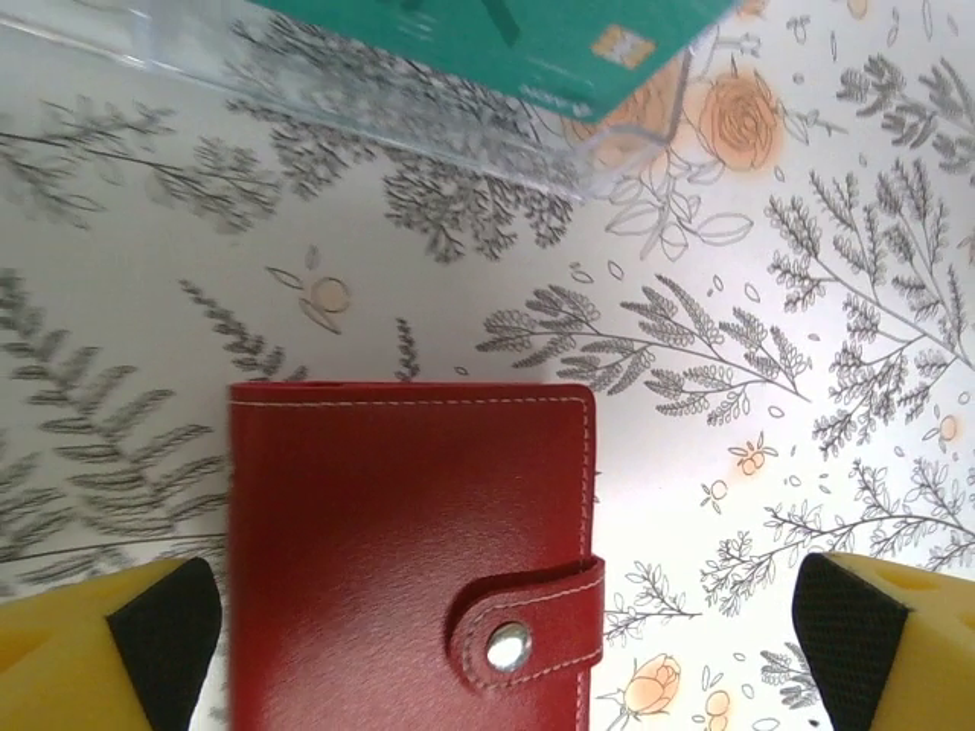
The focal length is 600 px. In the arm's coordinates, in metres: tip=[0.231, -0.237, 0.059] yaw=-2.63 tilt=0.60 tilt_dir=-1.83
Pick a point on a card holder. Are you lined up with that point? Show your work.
Card holder: at (404, 533)
Where the gripper would land if it went straight down: (447, 537)
Gap right in the picture: about -0.008 m
Gap up in the picture: about 0.002 m
Picture right, in the arm's axes = (cos(yaw), sin(yaw)) = (cos(-2.63), sin(-2.63)) = (-0.872, -0.490)
Picture up, in the arm's axes = (-sin(yaw), cos(yaw)) = (0.490, -0.872)
Move = gap right * picture right + gap up * picture up = -0.008 * (-0.872, -0.490) + 0.002 * (0.490, -0.872) = (0.008, 0.002) m
New position = tip + move = (0.231, -0.237) + (0.008, 0.002) = (0.239, -0.235) m
Distance to move = sqrt(0.008^2 + 0.002^2) = 0.008 m
Lined up (within 0.02 m)? 0.008 < 0.02, so yes
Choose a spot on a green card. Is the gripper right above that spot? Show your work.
Green card: at (503, 38)
Where the gripper would land if it went straight down: (447, 537)
Gap right in the picture: about 0.013 m
Gap up in the picture: about 0.099 m
Picture right, in the arm's axes = (cos(yaw), sin(yaw)) = (cos(-2.63), sin(-2.63)) = (-0.872, -0.490)
Picture up, in the arm's axes = (-sin(yaw), cos(yaw)) = (0.490, -0.872)
Move = gap right * picture right + gap up * picture up = 0.013 * (-0.872, -0.490) + 0.099 * (0.490, -0.872) = (0.037, -0.093) m
New position = tip + move = (0.231, -0.237) + (0.037, -0.093) = (0.268, -0.330) m
Distance to move = sqrt(0.037^2 + (-0.093)^2) = 0.100 m
Lined up (within 0.02 m)? 0.100 >= 0.02, so no
